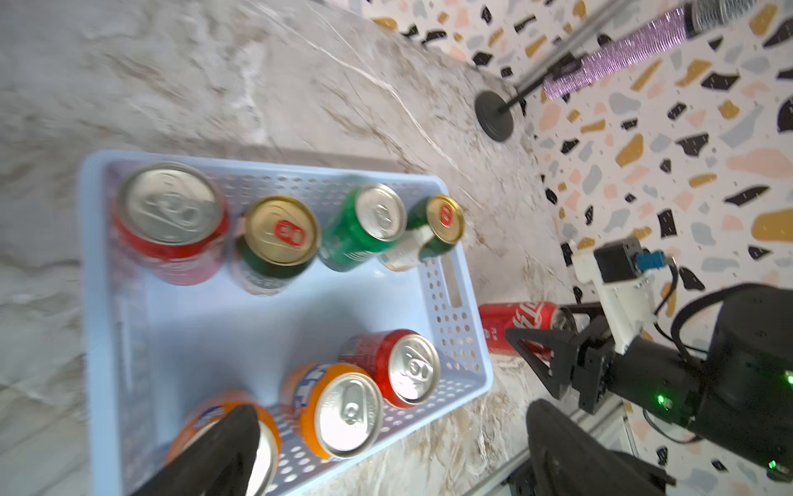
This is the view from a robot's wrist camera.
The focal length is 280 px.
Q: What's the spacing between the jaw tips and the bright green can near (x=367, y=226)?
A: 175 mm
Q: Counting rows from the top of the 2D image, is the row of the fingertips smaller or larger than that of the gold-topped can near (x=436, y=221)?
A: larger
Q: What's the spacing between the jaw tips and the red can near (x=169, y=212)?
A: 180 mm
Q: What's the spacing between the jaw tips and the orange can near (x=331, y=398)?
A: 123 mm
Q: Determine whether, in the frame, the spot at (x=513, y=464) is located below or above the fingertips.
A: below
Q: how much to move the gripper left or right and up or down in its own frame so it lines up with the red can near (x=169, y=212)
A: left: 141 mm; up: 33 mm
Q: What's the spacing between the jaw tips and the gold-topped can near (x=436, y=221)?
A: 225 mm
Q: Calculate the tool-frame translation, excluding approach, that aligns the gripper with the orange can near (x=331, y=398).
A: left: 43 mm; down: 87 mm
